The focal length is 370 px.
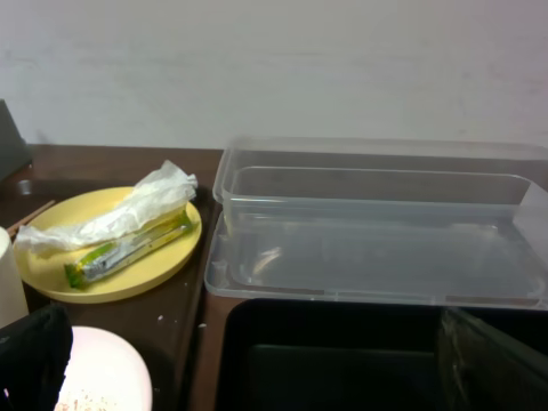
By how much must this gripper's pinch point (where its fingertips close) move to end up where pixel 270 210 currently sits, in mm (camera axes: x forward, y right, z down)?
(196, 3, -30)

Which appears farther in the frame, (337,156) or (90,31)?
(90,31)

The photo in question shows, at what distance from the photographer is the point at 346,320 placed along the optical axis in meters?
0.281

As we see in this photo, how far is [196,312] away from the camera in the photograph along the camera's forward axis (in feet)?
1.016

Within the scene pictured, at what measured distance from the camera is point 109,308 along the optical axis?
1.010 ft

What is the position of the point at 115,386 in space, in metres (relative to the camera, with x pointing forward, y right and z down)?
(0.217, -0.096, 0.109)

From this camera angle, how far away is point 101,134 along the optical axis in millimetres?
608

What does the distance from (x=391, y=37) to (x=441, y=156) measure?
23.2cm

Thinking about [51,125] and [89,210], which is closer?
[89,210]

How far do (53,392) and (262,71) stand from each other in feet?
1.744

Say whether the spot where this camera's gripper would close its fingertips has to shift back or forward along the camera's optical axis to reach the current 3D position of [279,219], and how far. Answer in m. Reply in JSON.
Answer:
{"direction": "forward", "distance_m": 0.202}

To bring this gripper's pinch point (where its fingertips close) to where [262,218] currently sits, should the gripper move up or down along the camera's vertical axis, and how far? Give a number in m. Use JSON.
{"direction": "up", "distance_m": 0.024}

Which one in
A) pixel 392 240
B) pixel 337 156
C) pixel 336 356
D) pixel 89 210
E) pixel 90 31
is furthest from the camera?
pixel 90 31

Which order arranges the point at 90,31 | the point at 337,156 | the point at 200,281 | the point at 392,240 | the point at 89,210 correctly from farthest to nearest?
the point at 90,31 > the point at 89,210 > the point at 337,156 > the point at 200,281 > the point at 392,240

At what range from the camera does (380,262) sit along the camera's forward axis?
0.317 metres

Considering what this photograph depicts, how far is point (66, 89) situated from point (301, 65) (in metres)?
0.376

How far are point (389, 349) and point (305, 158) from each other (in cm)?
19.4

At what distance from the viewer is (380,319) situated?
0.919ft

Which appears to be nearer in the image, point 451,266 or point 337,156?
point 451,266

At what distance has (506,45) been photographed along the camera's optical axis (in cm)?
53.1

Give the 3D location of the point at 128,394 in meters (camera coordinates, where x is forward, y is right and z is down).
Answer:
(0.199, -0.081, 0.105)

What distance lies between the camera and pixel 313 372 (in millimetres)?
270

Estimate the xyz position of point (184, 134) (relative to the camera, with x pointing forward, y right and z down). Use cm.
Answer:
(60.6, -14.9, -11.8)

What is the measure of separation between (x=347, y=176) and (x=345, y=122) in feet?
0.724

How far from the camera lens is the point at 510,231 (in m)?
0.296

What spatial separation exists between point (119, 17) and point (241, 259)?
1.387ft

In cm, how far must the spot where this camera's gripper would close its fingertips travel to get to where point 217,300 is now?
23.8
